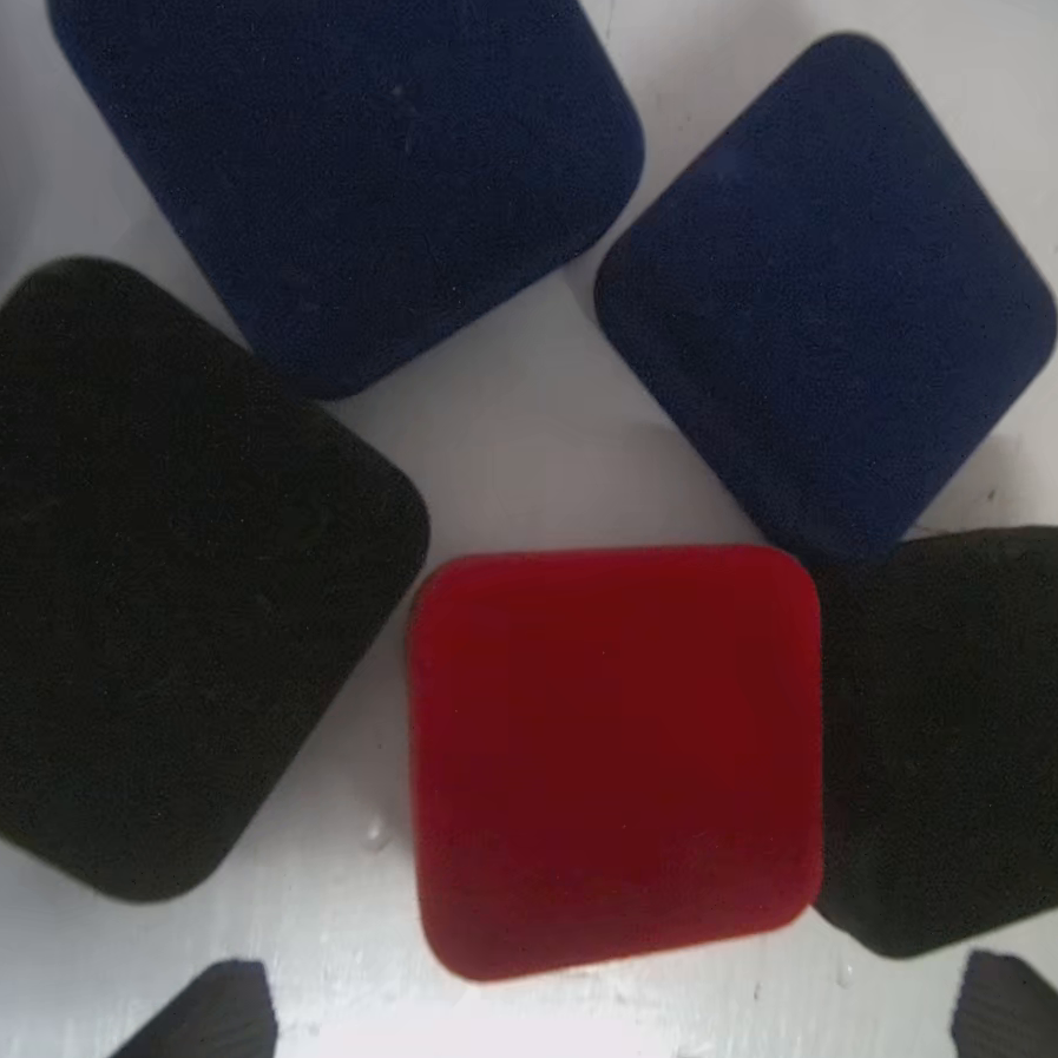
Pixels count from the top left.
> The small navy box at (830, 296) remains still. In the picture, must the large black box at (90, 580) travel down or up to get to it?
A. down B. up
B. up
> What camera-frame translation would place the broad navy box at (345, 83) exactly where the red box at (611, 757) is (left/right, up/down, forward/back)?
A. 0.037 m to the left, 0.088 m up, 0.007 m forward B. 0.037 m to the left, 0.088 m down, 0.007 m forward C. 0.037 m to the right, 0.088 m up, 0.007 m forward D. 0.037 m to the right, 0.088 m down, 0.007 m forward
D. 0.037 m to the right, 0.088 m down, 0.007 m forward
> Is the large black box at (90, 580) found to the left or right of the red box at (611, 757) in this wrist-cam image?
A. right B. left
B. left
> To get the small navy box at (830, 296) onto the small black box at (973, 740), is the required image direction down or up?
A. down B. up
A. down
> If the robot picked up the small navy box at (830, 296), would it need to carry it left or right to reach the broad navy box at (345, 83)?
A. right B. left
B. left
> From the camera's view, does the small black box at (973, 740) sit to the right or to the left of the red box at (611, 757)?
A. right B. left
A. right
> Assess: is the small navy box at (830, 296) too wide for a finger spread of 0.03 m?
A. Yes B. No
A. Yes
